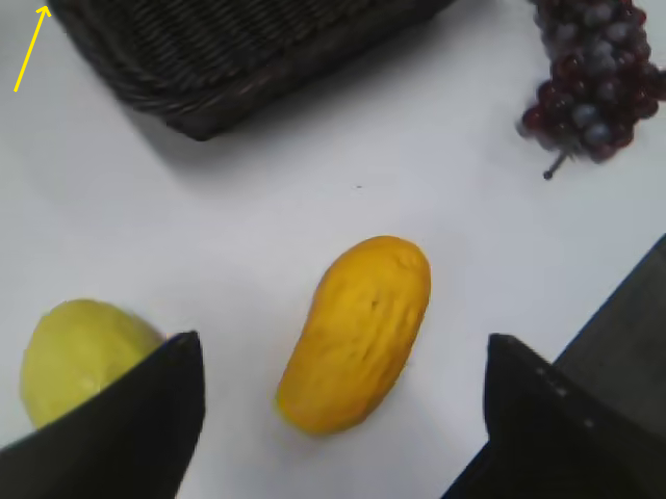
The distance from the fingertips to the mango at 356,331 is 5.1 in.
